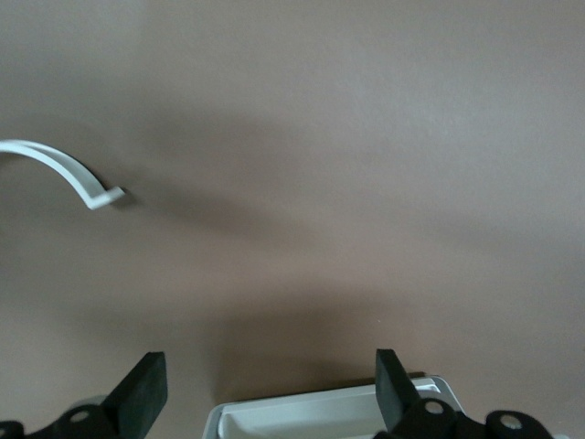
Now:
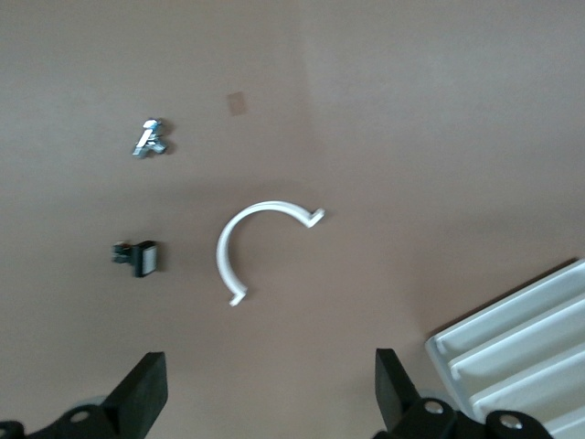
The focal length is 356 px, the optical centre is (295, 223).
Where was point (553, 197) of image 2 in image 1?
[429, 293]
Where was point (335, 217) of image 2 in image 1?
[139, 207]
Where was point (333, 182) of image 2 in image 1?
[150, 158]
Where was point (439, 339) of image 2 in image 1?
[225, 413]
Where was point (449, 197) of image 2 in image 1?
[304, 243]
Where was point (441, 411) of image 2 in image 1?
on the gripper
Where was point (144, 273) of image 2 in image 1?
out of view
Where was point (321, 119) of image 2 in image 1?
[160, 56]
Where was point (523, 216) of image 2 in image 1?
[386, 303]
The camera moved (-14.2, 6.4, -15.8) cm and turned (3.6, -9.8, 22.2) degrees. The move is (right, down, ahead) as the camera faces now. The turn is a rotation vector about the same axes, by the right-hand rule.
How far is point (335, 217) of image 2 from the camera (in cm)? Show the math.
In image 1: (139, 207)
Lens distortion: small
With the camera's turn undone = (139, 207) rotated by (-3.6, 9.8, -22.2) degrees = (215, 275)
Parallax in x = 215 − 335 = -120 px
Pixels from centre = 215 − 295 = -80 px
Depth = (focal length × move right − pixels from centre × move ahead) ÷ parallax = (356 × (-14.2) − (-80) × (-15.8)) ÷ (-120) = (-5055.2 − 1264) ÷ (-120) = -6319.2 ÷ (-120) = 52.7 cm
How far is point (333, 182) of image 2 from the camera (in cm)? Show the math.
In image 1: (150, 158)
Lens distortion: small
With the camera's turn undone = (150, 158) rotated by (-3.6, 9.8, -22.2) degrees = (208, 228)
Parallax in x = 208 − 333 = -125 px
Pixels from centre = 208 − 295 = -87 px
Depth = (focal length × move right − pixels from centre × move ahead) ÷ parallax = (356 × (-14.2) − (-87) × (-15.8)) ÷ (-125) = (-5055.2 − 1374.6) ÷ (-125) = -6429.8 ÷ (-125) = 51.4 cm
